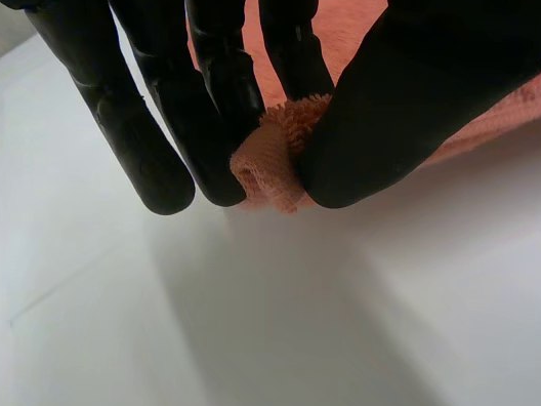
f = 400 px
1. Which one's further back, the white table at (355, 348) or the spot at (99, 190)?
spot at (99, 190)
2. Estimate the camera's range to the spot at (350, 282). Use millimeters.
182
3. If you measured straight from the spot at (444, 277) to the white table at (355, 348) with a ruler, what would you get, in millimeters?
48
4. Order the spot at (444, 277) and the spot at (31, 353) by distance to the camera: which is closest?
spot at (444, 277)
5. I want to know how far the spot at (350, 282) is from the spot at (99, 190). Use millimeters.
208
